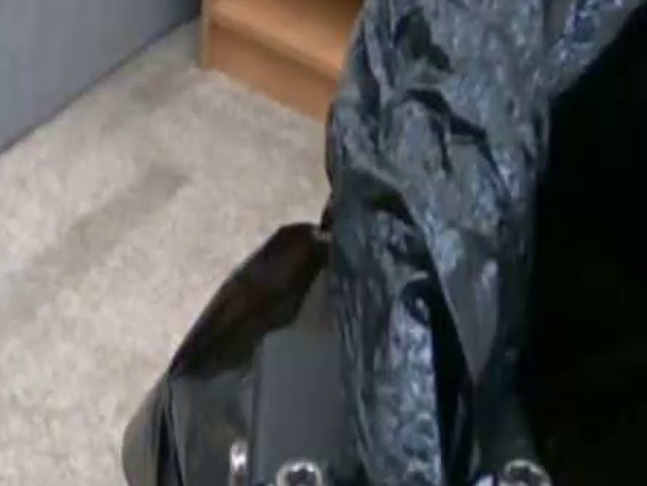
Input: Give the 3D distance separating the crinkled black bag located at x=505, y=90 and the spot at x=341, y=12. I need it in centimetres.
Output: 94.9 cm
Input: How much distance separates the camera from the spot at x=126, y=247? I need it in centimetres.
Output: 70.2 cm
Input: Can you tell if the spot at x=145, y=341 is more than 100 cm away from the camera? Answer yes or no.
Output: No
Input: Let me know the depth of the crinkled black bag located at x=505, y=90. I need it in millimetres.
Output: 110 mm
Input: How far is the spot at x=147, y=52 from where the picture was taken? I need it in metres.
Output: 0.971 m
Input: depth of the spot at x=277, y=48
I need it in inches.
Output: 37.2 in
